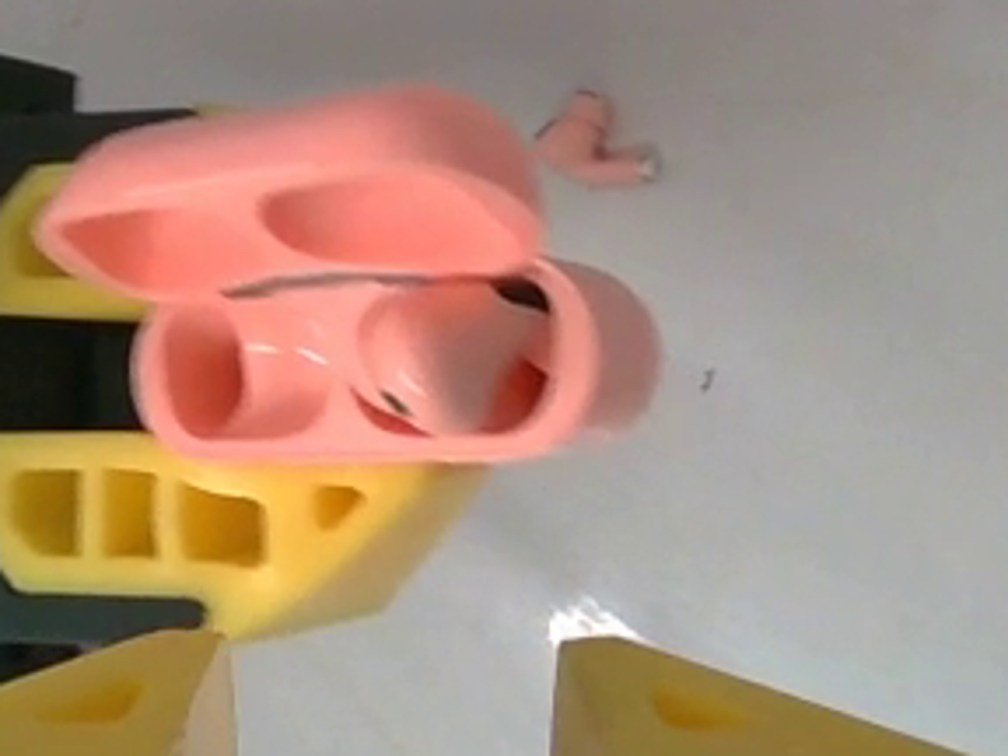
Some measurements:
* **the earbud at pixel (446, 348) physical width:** 1.9 centimeters
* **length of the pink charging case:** 6.1 centimeters
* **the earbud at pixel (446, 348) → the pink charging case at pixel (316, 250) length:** 1.9 centimeters
